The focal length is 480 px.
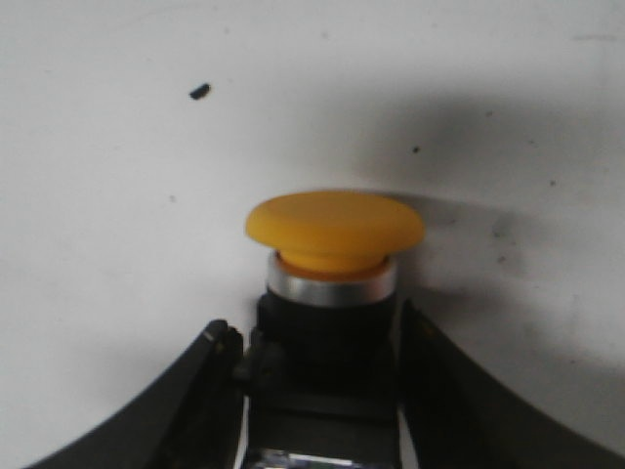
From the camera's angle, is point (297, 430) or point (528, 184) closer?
point (297, 430)

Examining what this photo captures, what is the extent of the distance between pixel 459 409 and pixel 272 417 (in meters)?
0.04

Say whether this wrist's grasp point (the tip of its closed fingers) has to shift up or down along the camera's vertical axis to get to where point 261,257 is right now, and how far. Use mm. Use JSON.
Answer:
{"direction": "up", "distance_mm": 22}

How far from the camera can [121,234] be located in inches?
5.50

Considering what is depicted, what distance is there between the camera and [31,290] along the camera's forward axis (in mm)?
147

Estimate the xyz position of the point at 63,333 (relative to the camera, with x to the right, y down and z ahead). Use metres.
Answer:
(-0.075, 0.034, 0.147)

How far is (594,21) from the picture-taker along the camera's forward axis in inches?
4.48

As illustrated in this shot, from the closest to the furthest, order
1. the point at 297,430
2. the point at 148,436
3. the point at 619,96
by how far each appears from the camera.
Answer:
1. the point at 148,436
2. the point at 297,430
3. the point at 619,96

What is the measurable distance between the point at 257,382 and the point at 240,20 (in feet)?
0.30

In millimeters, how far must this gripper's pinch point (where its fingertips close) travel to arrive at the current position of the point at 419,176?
52

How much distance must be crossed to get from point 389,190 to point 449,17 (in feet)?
0.15

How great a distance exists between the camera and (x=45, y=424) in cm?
15.3

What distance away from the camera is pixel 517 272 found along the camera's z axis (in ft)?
0.41

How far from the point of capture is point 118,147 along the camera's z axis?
0.14 meters

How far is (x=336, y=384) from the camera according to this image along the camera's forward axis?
0.10 meters

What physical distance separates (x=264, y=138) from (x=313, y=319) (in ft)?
0.18

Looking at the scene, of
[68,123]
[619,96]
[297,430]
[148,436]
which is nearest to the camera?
[148,436]

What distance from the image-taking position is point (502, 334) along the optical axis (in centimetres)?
12.6

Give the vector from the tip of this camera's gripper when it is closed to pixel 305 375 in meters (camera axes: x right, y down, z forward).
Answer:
(-0.004, -0.001, -0.020)

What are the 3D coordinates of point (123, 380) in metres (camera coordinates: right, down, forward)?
(-0.056, 0.047, 0.146)

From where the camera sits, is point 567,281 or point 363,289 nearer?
point 363,289

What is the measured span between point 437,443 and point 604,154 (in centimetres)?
8.7

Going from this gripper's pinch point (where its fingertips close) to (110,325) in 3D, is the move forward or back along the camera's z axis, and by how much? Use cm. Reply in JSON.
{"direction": "forward", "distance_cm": 2.8}

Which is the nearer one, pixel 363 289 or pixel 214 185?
pixel 363 289

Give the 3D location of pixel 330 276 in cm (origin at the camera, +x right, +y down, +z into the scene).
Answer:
(0.4, 1.1, 9.6)

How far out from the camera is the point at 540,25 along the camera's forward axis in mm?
116

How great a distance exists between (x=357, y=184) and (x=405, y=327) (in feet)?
0.13
